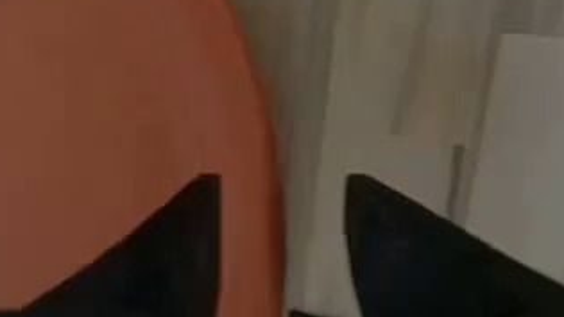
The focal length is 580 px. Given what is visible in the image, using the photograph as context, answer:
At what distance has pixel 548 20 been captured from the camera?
24.0 centimetres

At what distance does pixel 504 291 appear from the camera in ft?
0.221

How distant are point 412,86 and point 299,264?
0.329ft

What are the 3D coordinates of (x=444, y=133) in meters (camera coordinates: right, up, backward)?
(0.071, 0.011, -0.259)

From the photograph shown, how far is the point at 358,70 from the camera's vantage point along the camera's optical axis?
0.262 meters

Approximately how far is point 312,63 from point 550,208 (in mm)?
119

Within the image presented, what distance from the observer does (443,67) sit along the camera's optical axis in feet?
0.830

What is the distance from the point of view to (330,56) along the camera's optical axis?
0.864 feet

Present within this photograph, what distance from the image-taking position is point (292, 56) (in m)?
0.267

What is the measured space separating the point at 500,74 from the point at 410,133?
45mm

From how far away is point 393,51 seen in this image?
25.6cm

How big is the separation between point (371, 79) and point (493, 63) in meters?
0.051

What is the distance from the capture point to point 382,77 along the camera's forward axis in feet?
0.853

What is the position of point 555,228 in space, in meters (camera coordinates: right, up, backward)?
(0.115, -0.029, -0.257)

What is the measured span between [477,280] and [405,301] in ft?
0.049

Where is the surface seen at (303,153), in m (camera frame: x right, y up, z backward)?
(0.009, 0.003, -0.276)

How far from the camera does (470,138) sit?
25.7 centimetres
